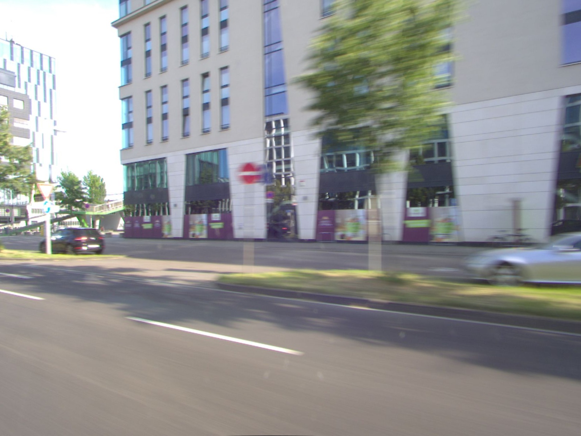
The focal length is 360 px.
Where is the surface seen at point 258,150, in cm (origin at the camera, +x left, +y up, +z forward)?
(230, 464, 2556)

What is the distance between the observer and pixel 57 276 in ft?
34.3

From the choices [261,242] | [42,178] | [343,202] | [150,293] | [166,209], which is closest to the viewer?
[150,293]

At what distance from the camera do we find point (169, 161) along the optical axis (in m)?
30.0

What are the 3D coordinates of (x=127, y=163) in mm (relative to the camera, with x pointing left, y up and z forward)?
(15378, 4962, 32756)

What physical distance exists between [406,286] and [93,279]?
8.57m

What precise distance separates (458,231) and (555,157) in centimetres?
527

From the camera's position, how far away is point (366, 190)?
2191cm

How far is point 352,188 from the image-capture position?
22.3 metres

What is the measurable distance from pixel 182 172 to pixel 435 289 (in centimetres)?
2508

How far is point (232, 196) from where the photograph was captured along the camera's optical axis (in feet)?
87.5

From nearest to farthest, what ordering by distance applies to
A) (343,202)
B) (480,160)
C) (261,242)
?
(480,160), (343,202), (261,242)

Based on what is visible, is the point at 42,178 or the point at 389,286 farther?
the point at 42,178

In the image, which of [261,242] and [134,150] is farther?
[134,150]

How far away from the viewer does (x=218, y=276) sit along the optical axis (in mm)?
10424

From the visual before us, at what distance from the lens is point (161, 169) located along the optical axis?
100 feet

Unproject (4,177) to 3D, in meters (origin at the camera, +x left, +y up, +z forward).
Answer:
(15.93, 2.17, 18.93)

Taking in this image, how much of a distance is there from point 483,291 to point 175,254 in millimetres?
14982

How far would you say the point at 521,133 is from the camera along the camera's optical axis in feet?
59.6

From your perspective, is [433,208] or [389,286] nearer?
[389,286]

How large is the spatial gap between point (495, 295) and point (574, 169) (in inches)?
551

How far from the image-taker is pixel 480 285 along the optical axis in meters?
9.20

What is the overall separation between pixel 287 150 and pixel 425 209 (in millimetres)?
11955
